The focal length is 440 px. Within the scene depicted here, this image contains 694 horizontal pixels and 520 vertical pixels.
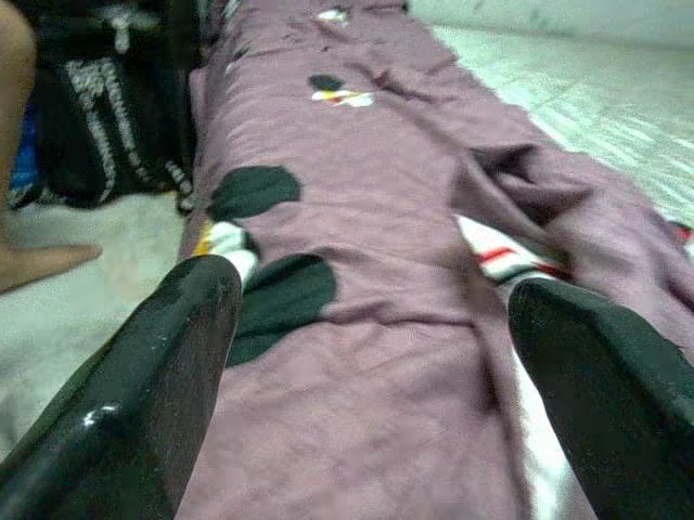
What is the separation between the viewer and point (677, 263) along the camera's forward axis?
0.752 ft

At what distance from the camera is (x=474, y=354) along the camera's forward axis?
0.239m

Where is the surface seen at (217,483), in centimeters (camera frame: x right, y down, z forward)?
(-5.7, 9.5, 18.7)

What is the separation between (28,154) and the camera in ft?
3.316

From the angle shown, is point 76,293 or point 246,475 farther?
point 76,293

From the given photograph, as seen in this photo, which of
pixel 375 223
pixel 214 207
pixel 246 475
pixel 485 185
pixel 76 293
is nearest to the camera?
pixel 246 475

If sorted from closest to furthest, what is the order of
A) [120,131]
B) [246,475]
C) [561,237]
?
[246,475]
[561,237]
[120,131]

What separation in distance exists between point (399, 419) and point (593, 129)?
677 millimetres

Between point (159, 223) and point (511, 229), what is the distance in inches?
37.06

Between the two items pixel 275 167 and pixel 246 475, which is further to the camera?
pixel 275 167

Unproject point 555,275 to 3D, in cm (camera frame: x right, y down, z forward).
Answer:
(10.9, 0.9, 23.5)

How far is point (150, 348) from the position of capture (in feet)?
0.205

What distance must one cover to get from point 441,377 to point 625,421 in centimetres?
16.5

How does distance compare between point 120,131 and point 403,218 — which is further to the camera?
point 120,131

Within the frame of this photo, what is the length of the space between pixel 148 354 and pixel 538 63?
4.002 feet

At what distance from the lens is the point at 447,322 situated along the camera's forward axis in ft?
0.861

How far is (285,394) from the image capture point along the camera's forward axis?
0.222 m

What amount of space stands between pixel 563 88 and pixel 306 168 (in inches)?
27.84

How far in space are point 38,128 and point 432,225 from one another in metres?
1.011

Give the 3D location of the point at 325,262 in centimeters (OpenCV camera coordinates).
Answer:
(-1.7, 0.2, 30.9)

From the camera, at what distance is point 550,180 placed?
10.11 inches

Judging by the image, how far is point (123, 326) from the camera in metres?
0.068

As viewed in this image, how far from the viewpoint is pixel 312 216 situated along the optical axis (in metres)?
0.358
